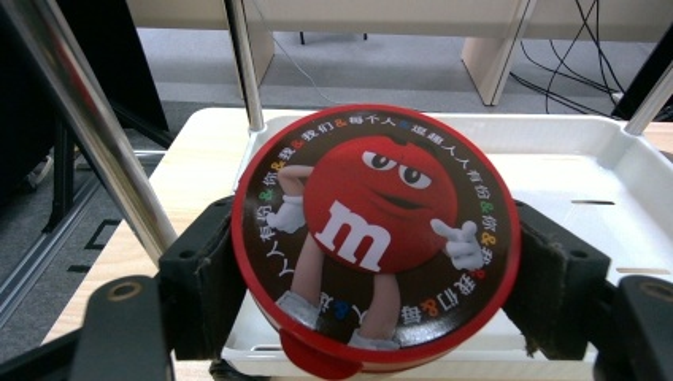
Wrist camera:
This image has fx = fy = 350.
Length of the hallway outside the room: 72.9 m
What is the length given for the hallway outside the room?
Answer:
The hallway outside the room is given as 72.9 m long.
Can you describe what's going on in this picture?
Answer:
A black gripper is holding a round container with a red rim, and its lid shows a red M&M's character surrounded by Chinese writing. Behind it is a white tray with metal posts on a light wood surface. Further back there is a grey floor with some loose black cables.
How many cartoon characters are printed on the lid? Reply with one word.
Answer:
One
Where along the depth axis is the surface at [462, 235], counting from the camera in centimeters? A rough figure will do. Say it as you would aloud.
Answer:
eight centimetres
